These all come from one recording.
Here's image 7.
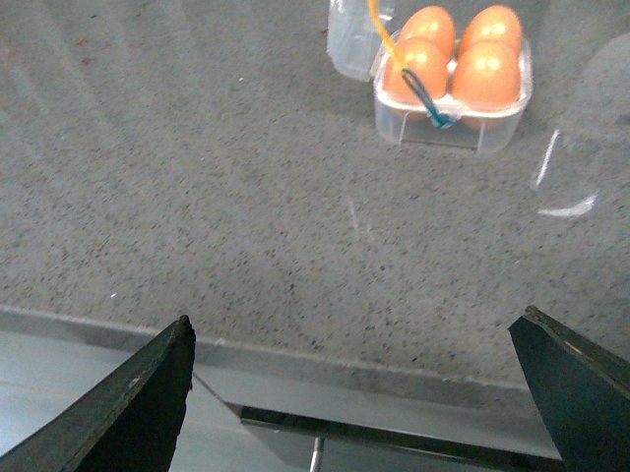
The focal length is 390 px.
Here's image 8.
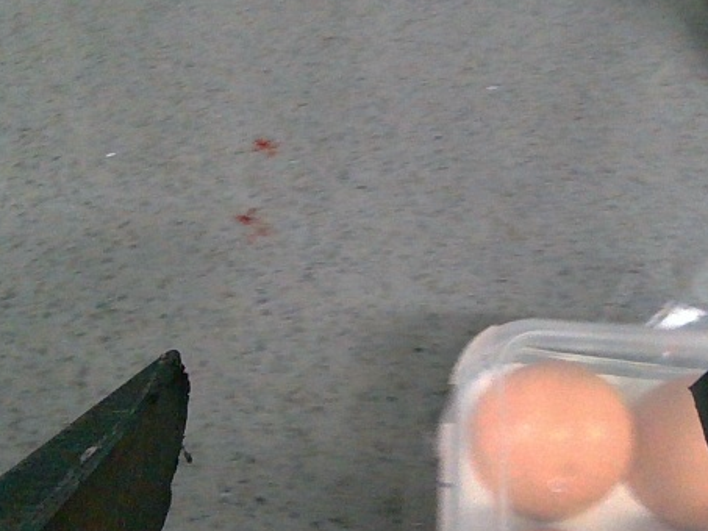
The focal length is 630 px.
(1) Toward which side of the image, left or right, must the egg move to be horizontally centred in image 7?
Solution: left
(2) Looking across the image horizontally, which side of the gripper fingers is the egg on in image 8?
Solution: right
